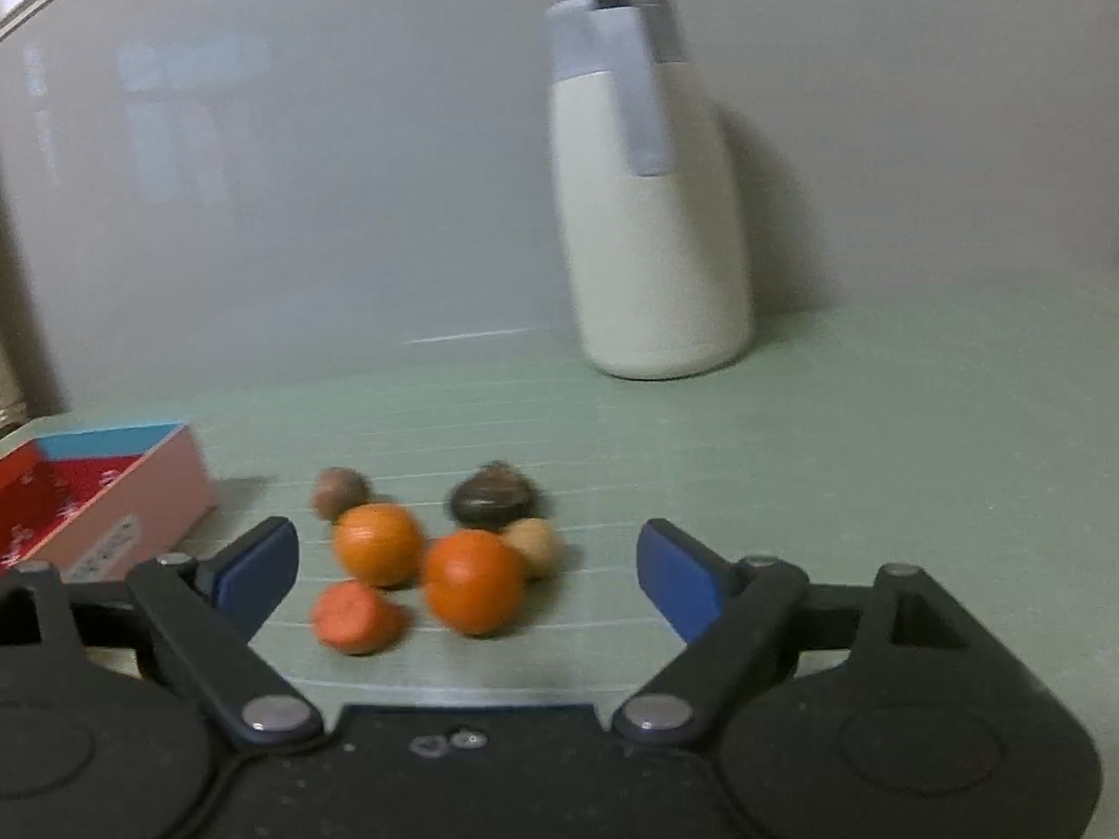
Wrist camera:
If this photo were mirrored by mistake, on which side of the white thermos jug would the reddish-orange fruit near (473, 574) appear, right or left? Answer: right
With y measured upward from the image's bottom edge, is the y of the reddish-orange fruit near (473, 574) greater than the y of the white thermos jug? Answer: no
If a camera held a short fixed distance away must tile images to capture a whole object, which of the reddish-orange fruit near (473, 574) or the white thermos jug would need fewer tiles? Answer: the reddish-orange fruit
If a waterline drawn on the image rose steadily from its bottom edge, which of the white thermos jug or the reddish-orange fruit near (473, 574) would it reach last? Answer: the white thermos jug
Which side of the white thermos jug, right or left in the camera view, faces away from the reddish-orange fruit near (473, 574)? Answer: right
If a lidar swept both from the same distance, which of the white thermos jug or the reddish-orange fruit near (473, 574) would it hit with fewer beams? Answer: the reddish-orange fruit
